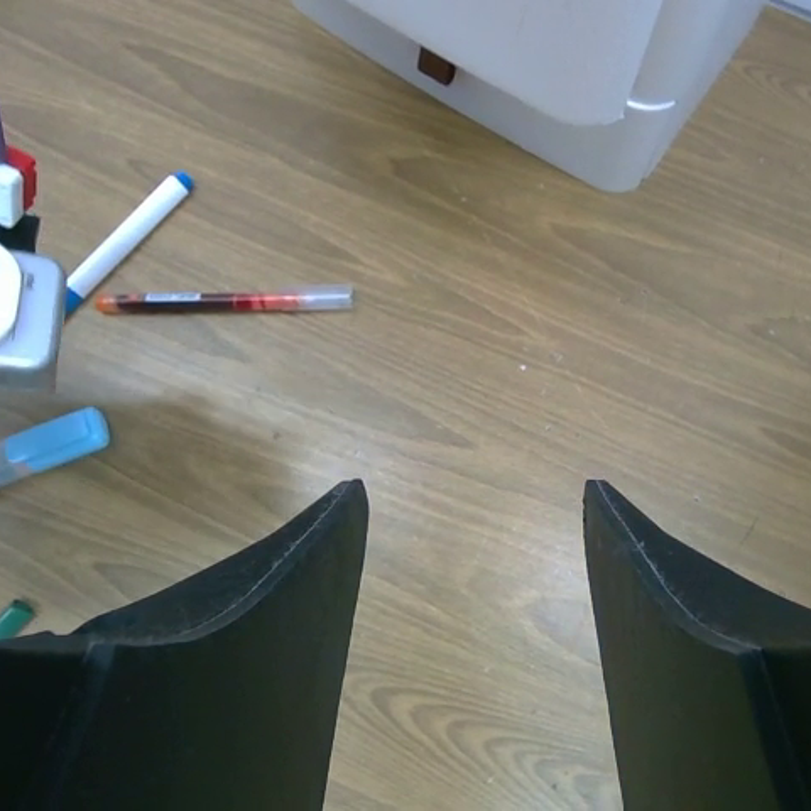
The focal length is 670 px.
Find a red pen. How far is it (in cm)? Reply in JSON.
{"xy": [323, 296], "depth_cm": 37.6}
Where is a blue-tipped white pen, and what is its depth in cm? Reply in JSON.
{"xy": [110, 254], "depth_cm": 37.3}
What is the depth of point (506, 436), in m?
0.368
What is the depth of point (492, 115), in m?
0.408
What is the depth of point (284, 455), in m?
0.357
